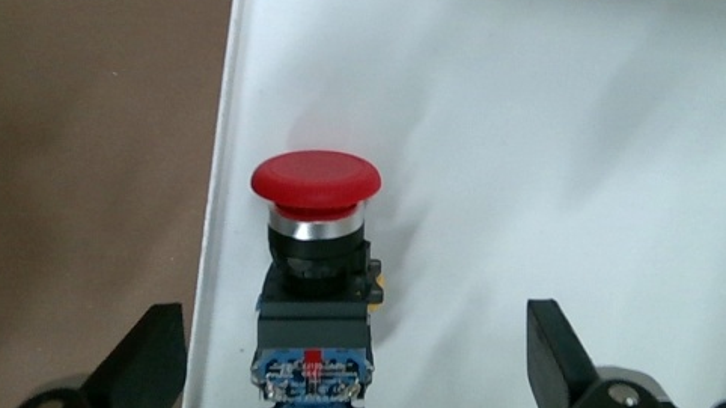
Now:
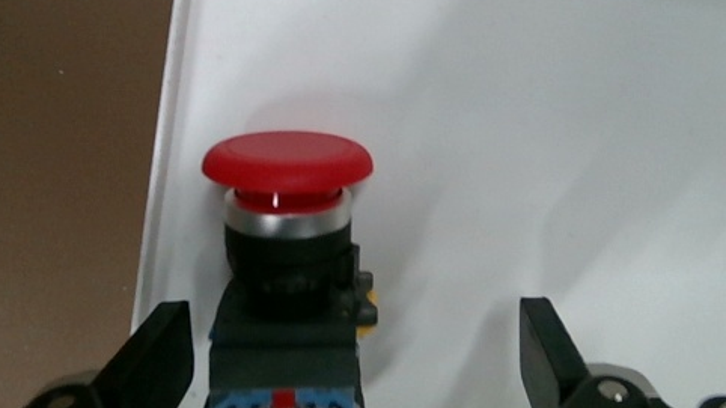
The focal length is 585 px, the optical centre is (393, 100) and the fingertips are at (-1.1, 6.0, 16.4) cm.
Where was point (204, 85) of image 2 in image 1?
[250, 113]
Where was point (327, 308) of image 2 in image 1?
[345, 289]
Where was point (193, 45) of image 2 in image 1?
[241, 85]
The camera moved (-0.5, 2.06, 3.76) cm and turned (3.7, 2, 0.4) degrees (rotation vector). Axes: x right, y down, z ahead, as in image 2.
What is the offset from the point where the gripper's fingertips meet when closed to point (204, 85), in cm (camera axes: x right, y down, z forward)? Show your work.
Match in image 1: (250, 113)
Lens distortion: small
Corrected for the turn = (250, 113) rotated by (-3.7, -2, -0.4) degrees = (228, 152)
Disparity in y = 152 - 85 = 67 px
Pixels from centre = 152 - 100 = 52 px
Depth = (focal length · move down - pixels from centre · move ahead) / disparity = (585 · 2.06 - 52 · 3.76) / 67 = (1205.1 - 195.52) / 67 = 1009.58 / 67 = 15.1 cm
Right of the camera = (x - centre x) · depth / focal length = (204 - 393) · 15.1 / 585 = -4.9 cm
Down from the camera = (y - centre y) · depth / focal length = (85 - 100) · 15.1 / 585 = -0.4 cm
Offset = (right, down, depth) - fingertips = (-4.9, -0.4, 15.1) - (-1.1, 6.0, 16.4) = (-3.8, -6.4, -1.3) cm
If I closed now, would that point be between the fingertips? no
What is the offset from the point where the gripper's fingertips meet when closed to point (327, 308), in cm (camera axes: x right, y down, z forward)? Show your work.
Match in image 1: (345, 289)
Lens distortion: small
Corrected for the turn = (345, 289) rotated by (-3.7, -2, -0.4) degrees = (324, 333)
Disparity in y = 333 - 308 = 25 px
Pixels from centre = 333 - 100 = 233 px
Depth = (focal length · move down - pixels from centre · move ahead) / disparity = (585 · 2.06 - 233 · 3.76) / 25 = (1205.1 - 876.08) / 25 = 329.02 / 25 = 13.2 cm
Right of the camera = (x - centre x) · depth / focal length = (327 - 393) · 13.2 / 585 = -1.5 cm
Down from the camera = (y - centre y) · depth / focal length = (308 - 100) · 13.2 / 585 = 4.7 cm
Offset = (right, down, depth) - fingertips = (-1.5, 4.7, 13.2) - (-1.1, 6.0, 16.4) = (-0.4, -1.3, -3.2) cm
If I closed now, would that point be between the fingertips? maybe
